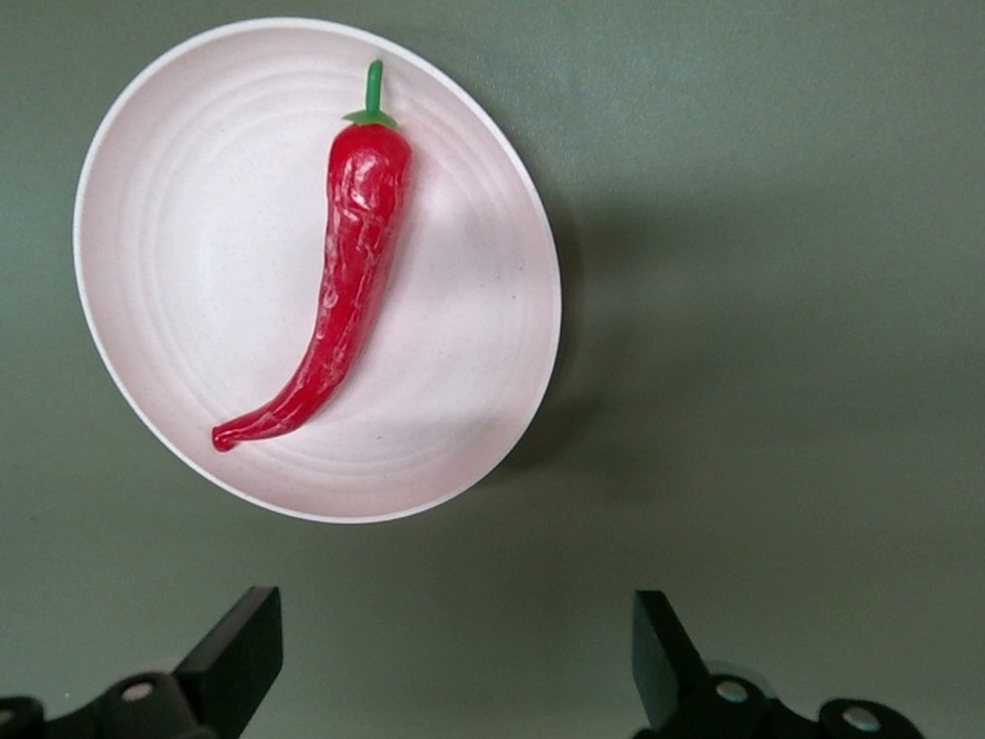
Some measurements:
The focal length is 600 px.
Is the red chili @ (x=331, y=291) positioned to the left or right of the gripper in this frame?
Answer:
Left
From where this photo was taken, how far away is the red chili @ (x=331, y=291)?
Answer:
22.9 cm
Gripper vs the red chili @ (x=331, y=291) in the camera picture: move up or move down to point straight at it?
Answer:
Up
